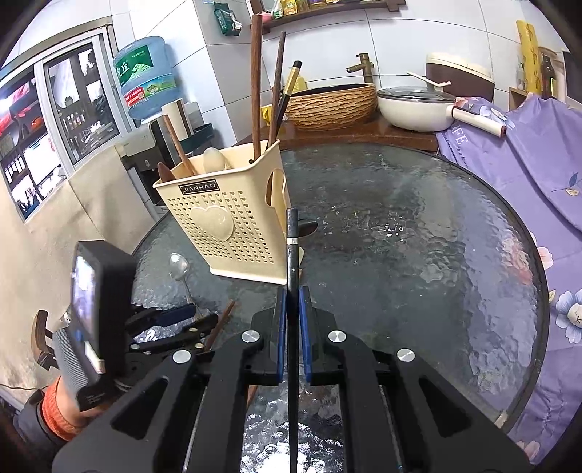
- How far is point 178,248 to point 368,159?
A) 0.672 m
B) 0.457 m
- B
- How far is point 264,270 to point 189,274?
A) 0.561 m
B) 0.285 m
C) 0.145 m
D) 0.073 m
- C
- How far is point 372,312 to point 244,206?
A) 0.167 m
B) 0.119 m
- A
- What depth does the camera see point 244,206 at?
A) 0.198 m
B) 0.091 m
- A
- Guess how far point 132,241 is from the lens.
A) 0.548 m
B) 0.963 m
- B
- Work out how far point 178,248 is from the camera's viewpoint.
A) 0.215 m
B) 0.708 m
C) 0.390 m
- C
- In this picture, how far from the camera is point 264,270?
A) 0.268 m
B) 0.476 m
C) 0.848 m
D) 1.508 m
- A
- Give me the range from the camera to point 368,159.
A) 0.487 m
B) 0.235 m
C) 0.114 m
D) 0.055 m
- A
